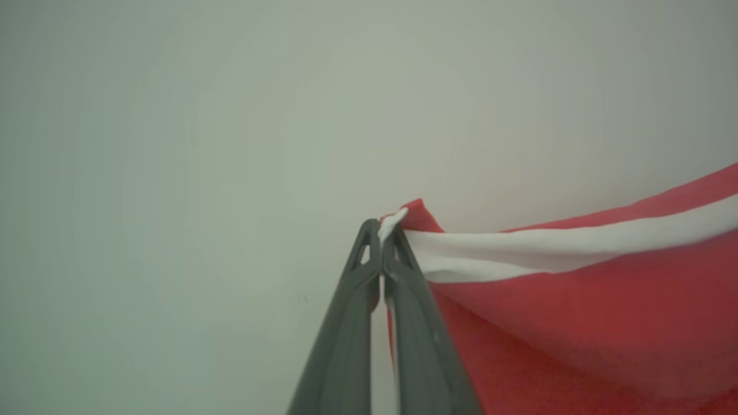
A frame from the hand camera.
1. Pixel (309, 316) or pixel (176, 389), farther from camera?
pixel (309, 316)
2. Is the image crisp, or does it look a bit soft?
It looks a bit soft, with the nearest parts of the gripper blurred.
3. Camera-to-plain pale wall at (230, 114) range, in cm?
19.1 cm
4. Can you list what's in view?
Dark gripper jaws, red and white fabric, pale plain background
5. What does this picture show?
A dark two-jawed gripper is pinching a piece of red fabric with white stripes in front of a plain pale background.
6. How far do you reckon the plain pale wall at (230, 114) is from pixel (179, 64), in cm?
4.4 cm
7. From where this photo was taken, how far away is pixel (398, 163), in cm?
28.2 cm
